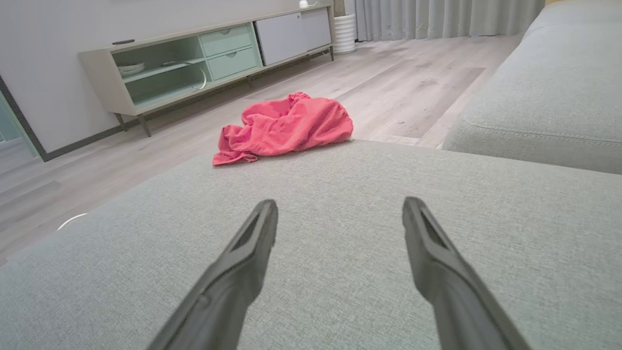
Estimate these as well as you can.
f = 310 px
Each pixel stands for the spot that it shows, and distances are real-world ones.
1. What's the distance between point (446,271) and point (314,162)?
348 mm
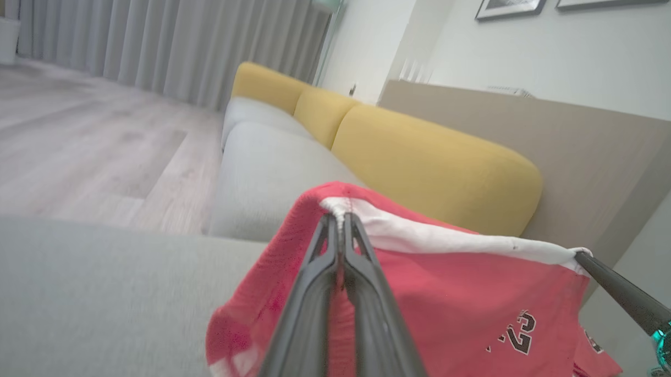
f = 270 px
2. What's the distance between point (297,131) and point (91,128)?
1201 mm
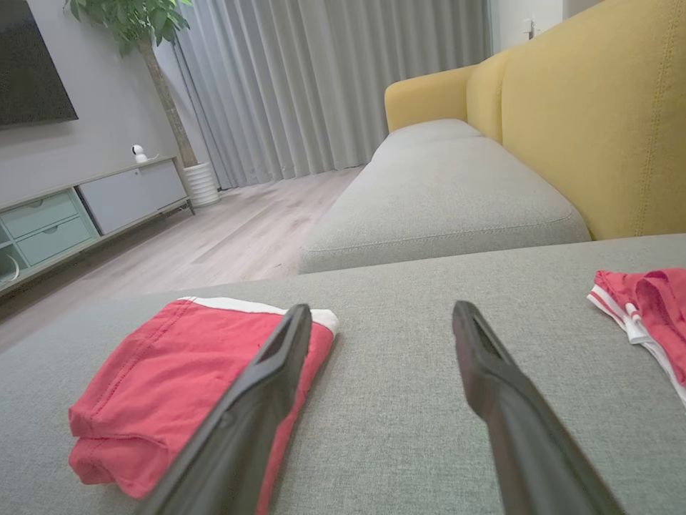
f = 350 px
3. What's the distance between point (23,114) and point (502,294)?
2957 mm
